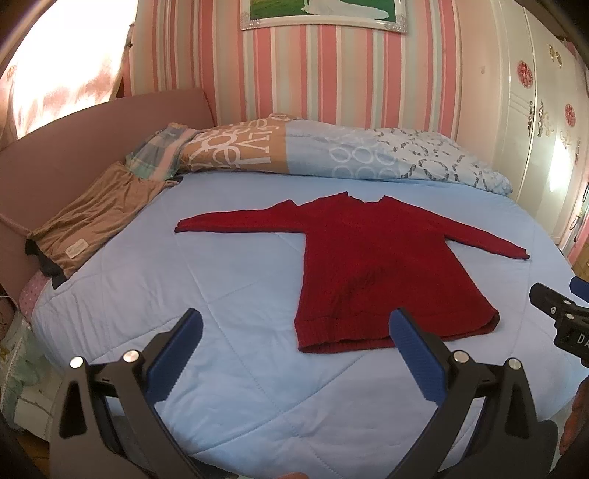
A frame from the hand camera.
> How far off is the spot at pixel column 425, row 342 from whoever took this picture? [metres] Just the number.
0.076
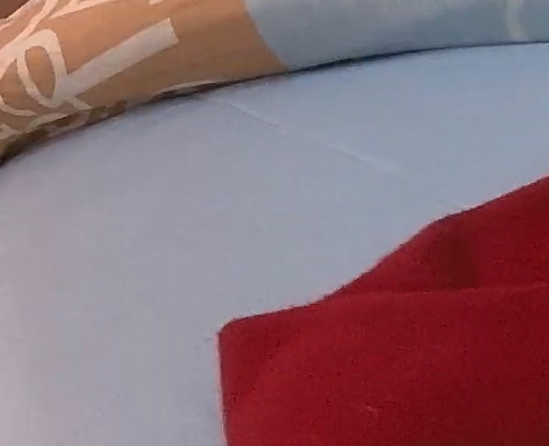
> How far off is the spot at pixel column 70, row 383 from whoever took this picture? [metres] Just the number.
0.219
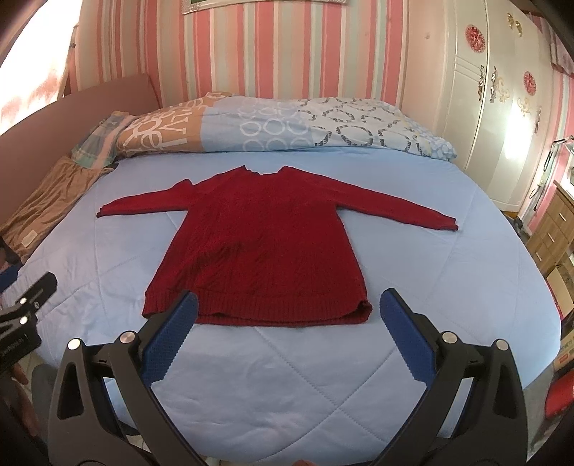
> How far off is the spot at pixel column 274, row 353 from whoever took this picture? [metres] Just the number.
0.297
